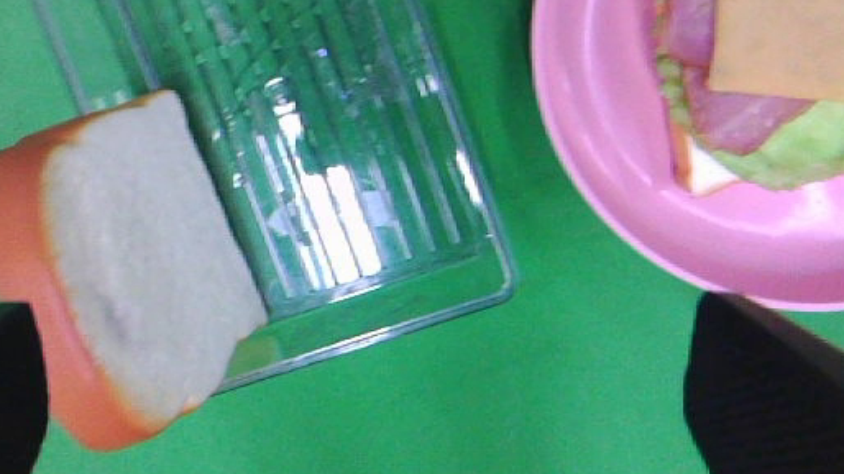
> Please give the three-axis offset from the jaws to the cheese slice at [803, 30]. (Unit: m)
right: 0.163, up: 0.004, forward: 0.190
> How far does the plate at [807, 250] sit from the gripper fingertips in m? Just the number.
0.277
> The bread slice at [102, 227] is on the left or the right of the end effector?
left
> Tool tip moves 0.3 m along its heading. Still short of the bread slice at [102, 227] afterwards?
No.
